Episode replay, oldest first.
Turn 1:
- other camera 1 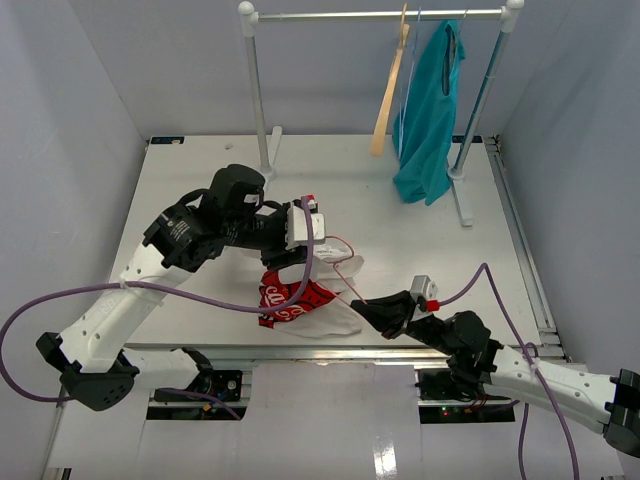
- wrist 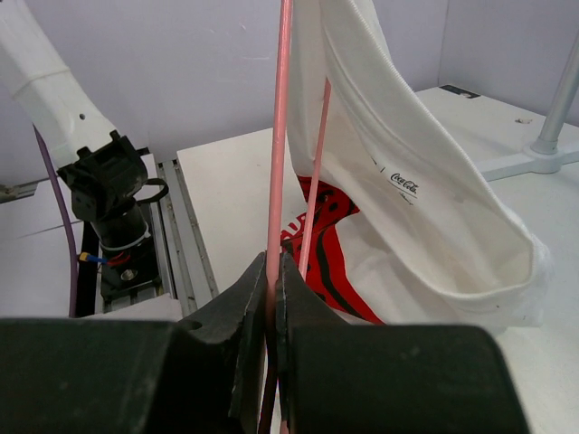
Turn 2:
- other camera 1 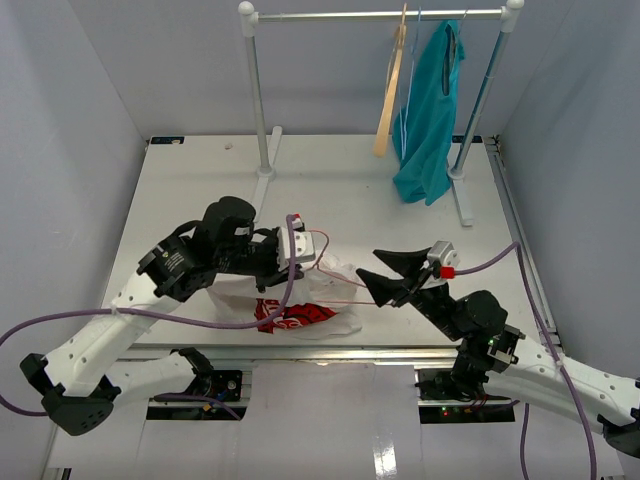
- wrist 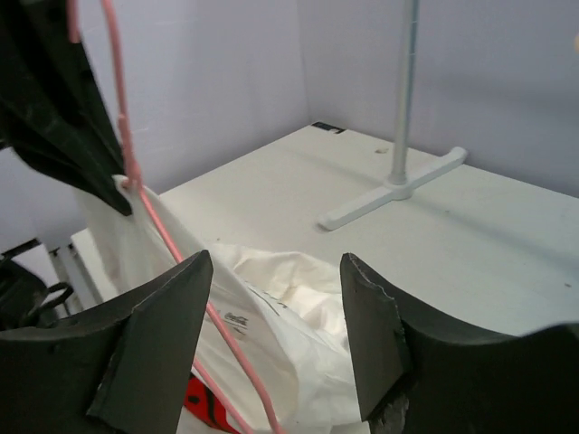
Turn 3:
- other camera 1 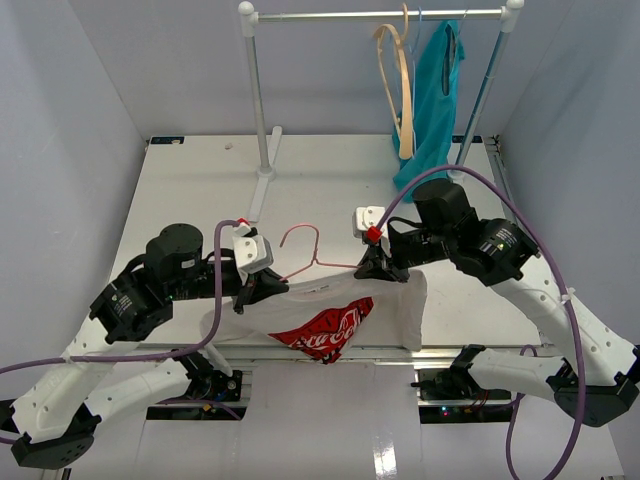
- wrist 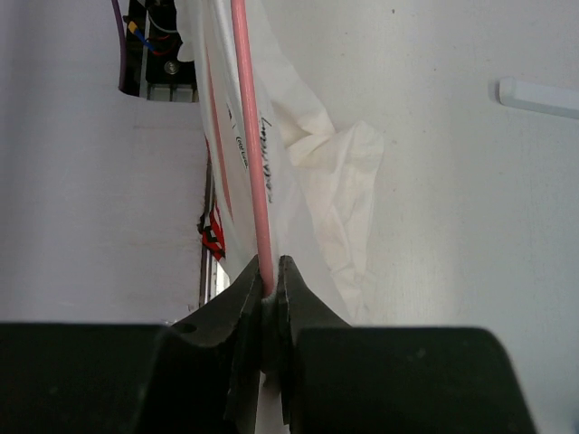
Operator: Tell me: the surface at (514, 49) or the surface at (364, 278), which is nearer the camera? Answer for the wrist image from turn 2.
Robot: the surface at (364, 278)
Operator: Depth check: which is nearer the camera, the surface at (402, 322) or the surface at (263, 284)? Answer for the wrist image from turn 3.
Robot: the surface at (263, 284)
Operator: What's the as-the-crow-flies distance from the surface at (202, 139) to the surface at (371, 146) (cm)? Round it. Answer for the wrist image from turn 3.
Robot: 22 centimeters
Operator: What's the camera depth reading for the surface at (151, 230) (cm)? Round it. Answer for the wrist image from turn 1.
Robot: 52 centimeters
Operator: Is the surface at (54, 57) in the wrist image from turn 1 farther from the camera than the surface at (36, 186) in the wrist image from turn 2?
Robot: no
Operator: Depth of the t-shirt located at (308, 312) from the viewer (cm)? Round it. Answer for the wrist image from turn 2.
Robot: 41 centimeters
